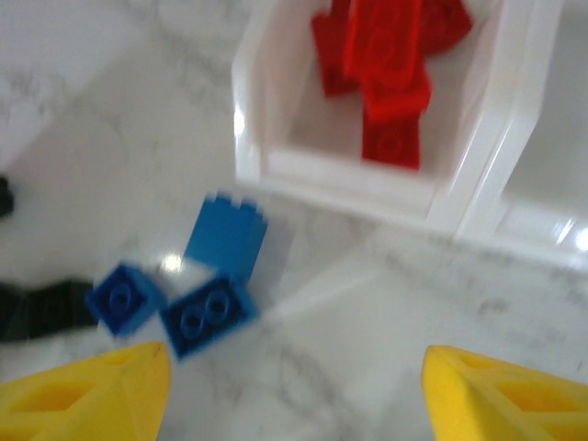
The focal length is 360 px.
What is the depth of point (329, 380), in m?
0.201
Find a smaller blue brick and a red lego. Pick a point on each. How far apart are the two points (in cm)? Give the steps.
Smaller blue brick: pixel (123, 302), depth ≈ 21.2 cm
Red lego: pixel (446, 20), depth ≈ 21.9 cm
Gap across the image ≈ 25.8 cm
Depth gap = 21.9 − 21.2 = 0.7 cm
Straight-line distance = √(gap across the image² + depth gap²) = √(25.8² + 0.7²) = 25.8 cm
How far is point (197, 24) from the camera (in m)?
0.276
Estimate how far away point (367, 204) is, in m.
0.188
